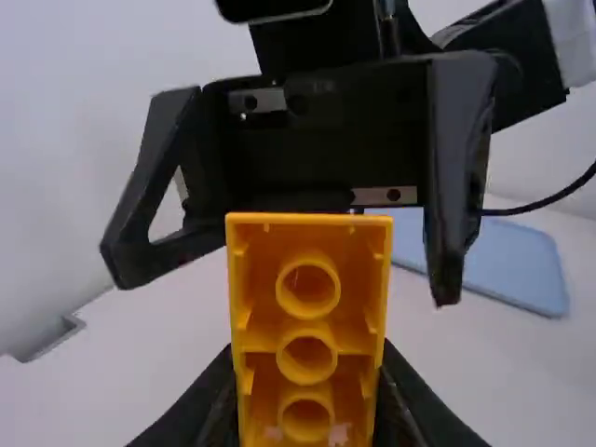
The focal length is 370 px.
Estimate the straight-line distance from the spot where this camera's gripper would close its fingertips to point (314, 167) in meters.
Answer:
0.088

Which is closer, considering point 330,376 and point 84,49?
point 330,376

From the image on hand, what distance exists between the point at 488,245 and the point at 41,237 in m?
0.666

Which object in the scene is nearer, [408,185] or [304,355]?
[304,355]

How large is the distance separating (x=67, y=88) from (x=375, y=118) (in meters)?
0.365

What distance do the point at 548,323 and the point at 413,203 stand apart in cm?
45.0

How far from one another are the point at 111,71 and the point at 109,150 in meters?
0.088

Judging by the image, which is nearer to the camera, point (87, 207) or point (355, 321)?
point (355, 321)

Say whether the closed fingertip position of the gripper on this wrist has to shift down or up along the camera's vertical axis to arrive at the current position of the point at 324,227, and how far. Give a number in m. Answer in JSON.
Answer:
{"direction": "up", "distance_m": 0.034}

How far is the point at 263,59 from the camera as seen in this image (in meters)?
0.158

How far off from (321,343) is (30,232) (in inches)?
16.17

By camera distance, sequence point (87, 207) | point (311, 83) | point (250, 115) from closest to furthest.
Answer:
point (311, 83) < point (250, 115) < point (87, 207)

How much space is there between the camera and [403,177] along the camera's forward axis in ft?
0.513

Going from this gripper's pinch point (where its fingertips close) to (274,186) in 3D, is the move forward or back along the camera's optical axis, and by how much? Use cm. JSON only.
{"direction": "forward", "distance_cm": 7.1}

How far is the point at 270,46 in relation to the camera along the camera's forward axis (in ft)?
0.507

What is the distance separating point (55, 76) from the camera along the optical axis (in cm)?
35.2

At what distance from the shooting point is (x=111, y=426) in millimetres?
309

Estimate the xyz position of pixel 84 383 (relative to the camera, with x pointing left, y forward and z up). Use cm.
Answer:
(21.1, 34.2, -14.9)

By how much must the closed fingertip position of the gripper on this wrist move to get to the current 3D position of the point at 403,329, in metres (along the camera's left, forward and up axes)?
(-0.120, 0.355, -0.092)

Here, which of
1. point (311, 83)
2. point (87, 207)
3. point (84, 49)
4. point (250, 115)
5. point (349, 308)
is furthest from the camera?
point (87, 207)

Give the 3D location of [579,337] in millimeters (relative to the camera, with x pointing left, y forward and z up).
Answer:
(-355, 467, -143)

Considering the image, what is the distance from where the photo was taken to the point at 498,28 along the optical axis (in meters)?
0.189

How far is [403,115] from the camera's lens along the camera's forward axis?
134 mm

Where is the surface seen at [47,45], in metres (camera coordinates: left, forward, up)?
(0.243, 0.338, 0.171)

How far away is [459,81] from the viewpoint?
0.355 feet

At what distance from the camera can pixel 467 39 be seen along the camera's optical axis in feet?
0.632

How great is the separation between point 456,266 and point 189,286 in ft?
1.480
